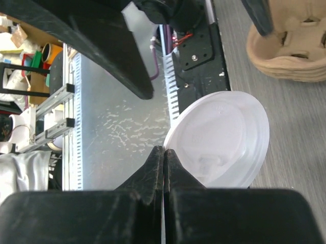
* **the tan pulp tray at (307, 46) camera distance:** 260 mm
* **camera range to the point at (325, 204):** 259 mm
* **distance camera to the point at (303, 76):** 236 mm
